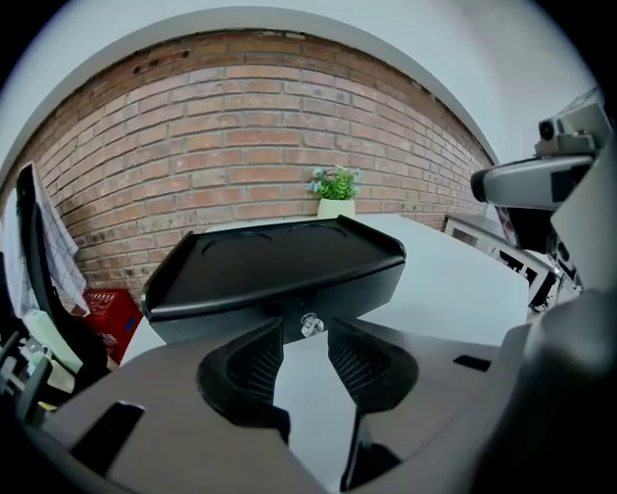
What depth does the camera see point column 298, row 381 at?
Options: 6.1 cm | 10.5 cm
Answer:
10.5 cm
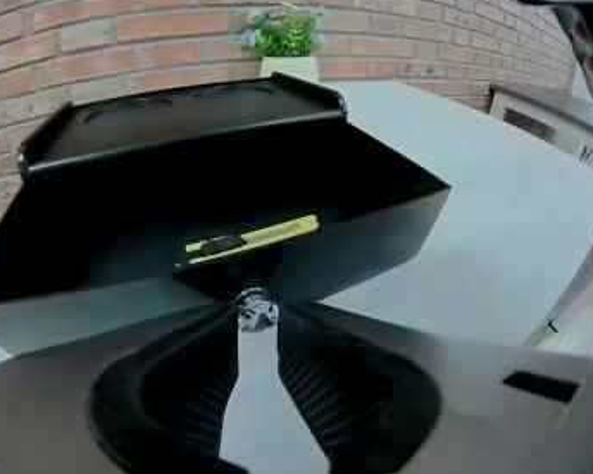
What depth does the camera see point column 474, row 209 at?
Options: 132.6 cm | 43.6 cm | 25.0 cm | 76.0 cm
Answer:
25.0 cm
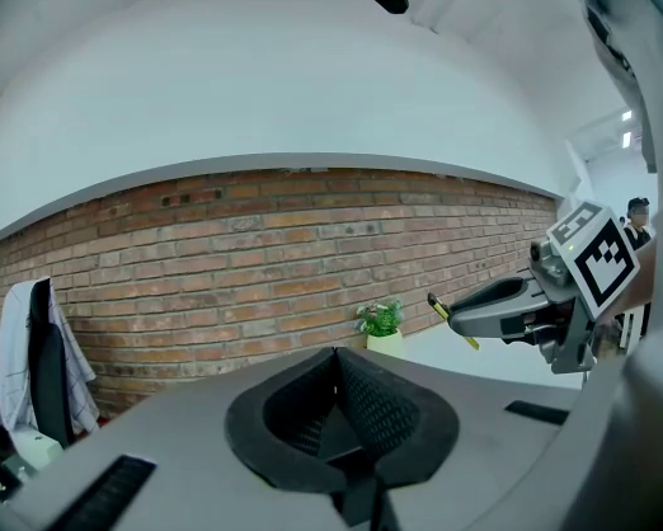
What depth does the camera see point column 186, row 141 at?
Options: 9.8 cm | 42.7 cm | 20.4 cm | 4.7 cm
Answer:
42.7 cm
